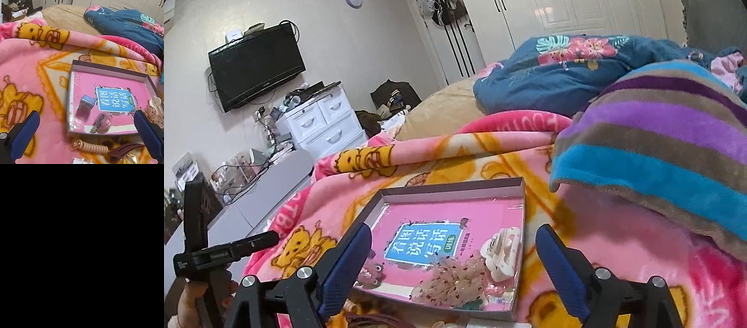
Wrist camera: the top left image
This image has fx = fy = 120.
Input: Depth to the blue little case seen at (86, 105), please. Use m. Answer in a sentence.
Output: In camera coordinates, the blue little case seen at (86, 105) has a depth of 0.255 metres.
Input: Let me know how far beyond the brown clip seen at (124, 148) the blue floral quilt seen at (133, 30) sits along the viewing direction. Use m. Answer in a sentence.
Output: The blue floral quilt seen at (133, 30) is farther from the camera than the brown clip seen at (124, 148) by 0.356 metres.
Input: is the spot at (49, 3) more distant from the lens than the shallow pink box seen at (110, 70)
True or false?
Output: True.
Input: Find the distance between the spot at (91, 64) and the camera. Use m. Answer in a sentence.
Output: The estimated depth of the spot at (91, 64) from the camera is 0.377 metres.
